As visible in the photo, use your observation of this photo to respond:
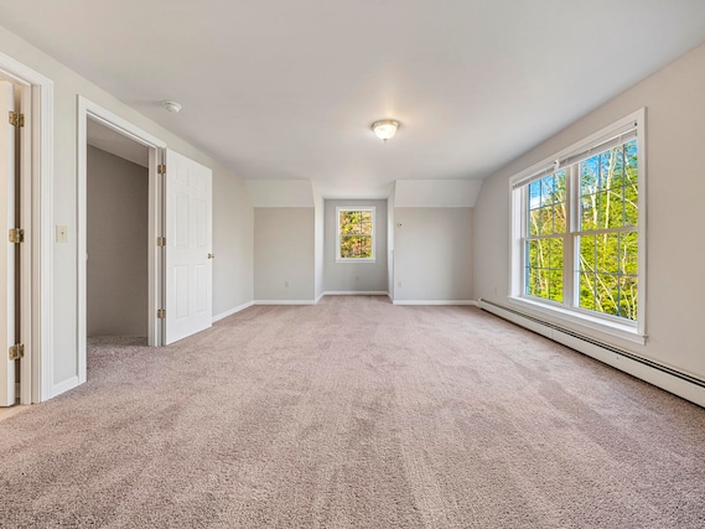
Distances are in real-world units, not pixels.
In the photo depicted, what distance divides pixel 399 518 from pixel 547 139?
3.89 m

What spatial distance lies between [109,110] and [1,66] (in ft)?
2.63

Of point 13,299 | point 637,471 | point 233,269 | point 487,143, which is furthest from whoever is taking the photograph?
point 233,269

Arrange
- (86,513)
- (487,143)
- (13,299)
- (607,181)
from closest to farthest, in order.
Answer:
(86,513) < (13,299) < (607,181) < (487,143)

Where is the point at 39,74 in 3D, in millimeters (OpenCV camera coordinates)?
(-1933, -1172, 2020)

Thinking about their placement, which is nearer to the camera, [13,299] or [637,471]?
[637,471]

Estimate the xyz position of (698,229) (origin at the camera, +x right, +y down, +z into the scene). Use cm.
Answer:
(214, -22, 196)

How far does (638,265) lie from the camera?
2.38 m

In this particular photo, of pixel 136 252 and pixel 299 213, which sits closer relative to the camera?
pixel 136 252

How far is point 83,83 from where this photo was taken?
2.37 m

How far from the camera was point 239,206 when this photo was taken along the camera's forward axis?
5532 millimetres

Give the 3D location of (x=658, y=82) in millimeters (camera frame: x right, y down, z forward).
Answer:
(2112, -1258, 2193)

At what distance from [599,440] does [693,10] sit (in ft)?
7.32

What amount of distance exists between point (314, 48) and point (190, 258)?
262cm

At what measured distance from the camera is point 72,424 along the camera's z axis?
1.73 metres

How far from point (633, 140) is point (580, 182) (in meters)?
0.74

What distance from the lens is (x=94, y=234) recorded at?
3.73 m

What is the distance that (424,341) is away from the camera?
342 cm

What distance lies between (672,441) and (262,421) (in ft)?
6.65

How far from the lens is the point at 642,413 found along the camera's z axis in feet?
5.94

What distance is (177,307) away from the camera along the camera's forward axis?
3465mm

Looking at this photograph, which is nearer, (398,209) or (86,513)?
(86,513)

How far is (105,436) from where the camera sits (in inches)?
63.0
